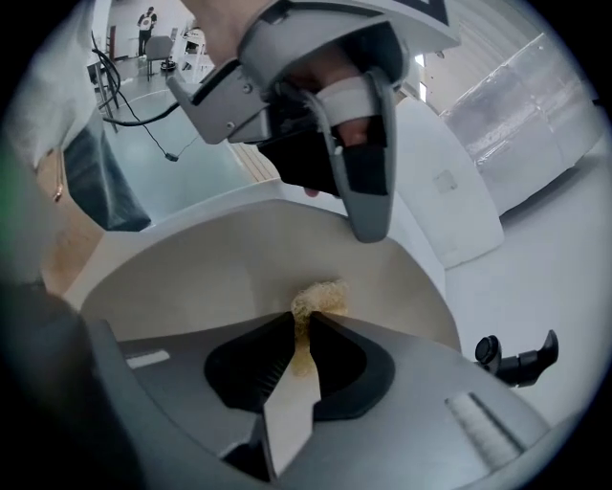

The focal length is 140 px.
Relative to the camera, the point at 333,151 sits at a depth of three inches.
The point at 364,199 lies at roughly four inches from the camera.
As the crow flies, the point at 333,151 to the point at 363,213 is two inches.
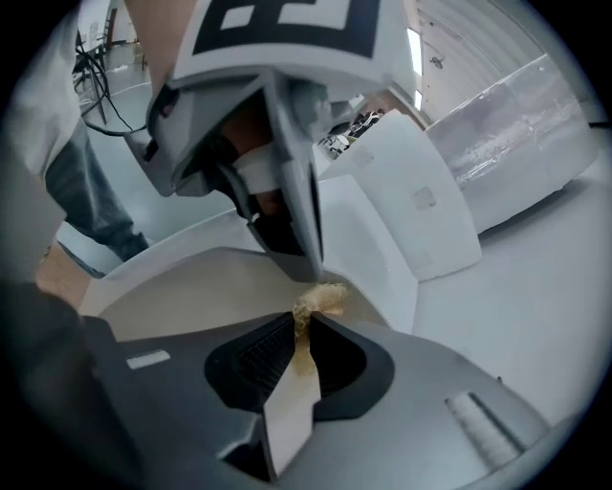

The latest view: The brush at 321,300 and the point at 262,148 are four inches apart.
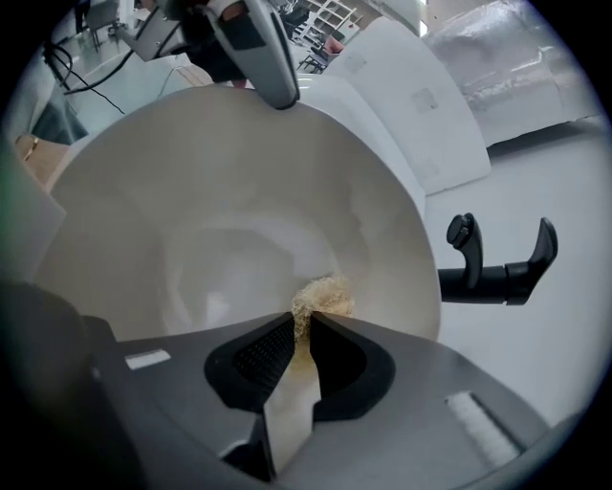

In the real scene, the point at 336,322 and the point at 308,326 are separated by one inch, point to point.
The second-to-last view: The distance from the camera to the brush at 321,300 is four inches.
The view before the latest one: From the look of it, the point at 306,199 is three inches from the camera.
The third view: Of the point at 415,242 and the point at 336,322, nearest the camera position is the point at 336,322.
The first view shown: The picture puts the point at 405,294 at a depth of five inches.
